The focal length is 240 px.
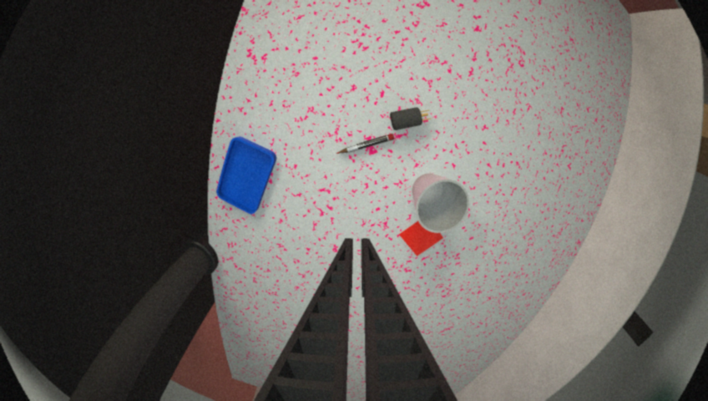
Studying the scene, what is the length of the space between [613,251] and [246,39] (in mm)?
921

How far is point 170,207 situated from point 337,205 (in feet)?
1.83

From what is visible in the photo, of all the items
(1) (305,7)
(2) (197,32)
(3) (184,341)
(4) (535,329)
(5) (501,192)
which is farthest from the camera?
(3) (184,341)

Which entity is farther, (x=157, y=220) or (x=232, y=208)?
(x=157, y=220)

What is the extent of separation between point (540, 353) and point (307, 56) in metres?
0.94

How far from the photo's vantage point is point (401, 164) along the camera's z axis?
0.38 m

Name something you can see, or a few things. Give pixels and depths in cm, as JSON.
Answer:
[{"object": "tile", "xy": [419, 238], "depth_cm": 42.0}, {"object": "cup", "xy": [439, 202], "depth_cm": 38.4}, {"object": "tray", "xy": [245, 174], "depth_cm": 37.8}, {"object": "plug", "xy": [407, 118], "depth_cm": 32.3}, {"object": "pen", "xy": [367, 144], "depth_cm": 35.3}]

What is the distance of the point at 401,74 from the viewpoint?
1.059 feet

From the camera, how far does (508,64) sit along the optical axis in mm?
304

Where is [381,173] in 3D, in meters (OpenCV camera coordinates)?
(0.044, -0.044, 0.380)

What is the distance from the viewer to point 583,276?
0.41 meters

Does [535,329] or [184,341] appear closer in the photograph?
[535,329]

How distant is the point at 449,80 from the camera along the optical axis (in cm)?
32.3

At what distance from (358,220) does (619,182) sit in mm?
702

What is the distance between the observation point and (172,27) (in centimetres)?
33.3

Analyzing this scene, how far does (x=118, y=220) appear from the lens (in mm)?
352

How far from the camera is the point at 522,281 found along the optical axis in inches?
18.68

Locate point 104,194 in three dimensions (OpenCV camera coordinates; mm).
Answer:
(-525, -13, 300)
